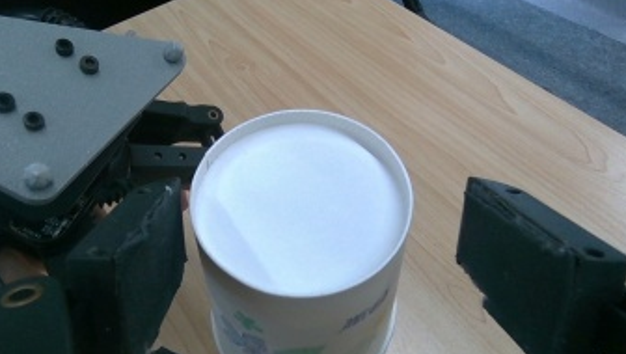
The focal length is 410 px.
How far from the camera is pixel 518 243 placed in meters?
0.079

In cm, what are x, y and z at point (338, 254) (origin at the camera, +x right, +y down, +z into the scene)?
(0.7, 2.1, 10.9)

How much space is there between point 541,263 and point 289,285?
5.6cm

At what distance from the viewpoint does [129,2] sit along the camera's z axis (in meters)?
1.187

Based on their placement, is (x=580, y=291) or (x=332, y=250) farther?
(x=332, y=250)

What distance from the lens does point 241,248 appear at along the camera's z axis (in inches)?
4.29

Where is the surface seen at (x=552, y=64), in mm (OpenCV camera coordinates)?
(766, -362, 1348)

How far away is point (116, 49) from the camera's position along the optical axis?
10.6 cm

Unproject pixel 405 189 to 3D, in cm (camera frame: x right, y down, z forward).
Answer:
(2.6, 0.3, 11.9)

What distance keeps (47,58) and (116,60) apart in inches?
0.65

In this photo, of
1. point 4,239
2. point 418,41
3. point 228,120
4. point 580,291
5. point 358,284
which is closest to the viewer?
point 580,291

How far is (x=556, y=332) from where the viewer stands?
71 mm

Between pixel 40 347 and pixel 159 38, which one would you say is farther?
pixel 159 38

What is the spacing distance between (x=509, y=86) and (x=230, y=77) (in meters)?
0.271

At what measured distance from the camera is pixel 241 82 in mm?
403

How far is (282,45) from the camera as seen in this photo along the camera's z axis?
1.431ft

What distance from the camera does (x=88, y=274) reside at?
6.1 cm

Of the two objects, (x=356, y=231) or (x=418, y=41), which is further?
(x=418, y=41)

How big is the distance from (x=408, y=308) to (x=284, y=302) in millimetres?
192

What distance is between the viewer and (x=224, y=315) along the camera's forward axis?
0.127 m

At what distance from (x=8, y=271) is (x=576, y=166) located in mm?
382

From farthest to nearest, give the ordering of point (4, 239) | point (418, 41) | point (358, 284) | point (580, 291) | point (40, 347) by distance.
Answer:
point (418, 41) → point (4, 239) → point (358, 284) → point (580, 291) → point (40, 347)

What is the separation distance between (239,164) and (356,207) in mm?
36
